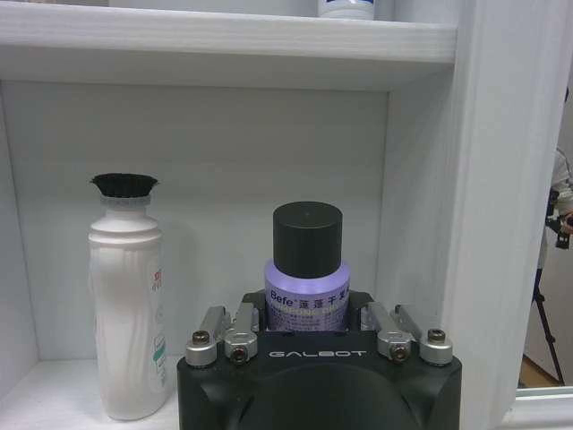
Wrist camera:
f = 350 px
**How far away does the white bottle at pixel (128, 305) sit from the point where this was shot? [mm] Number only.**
202

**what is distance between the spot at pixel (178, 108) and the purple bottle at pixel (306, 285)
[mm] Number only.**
160

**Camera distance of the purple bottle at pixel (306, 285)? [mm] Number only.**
164

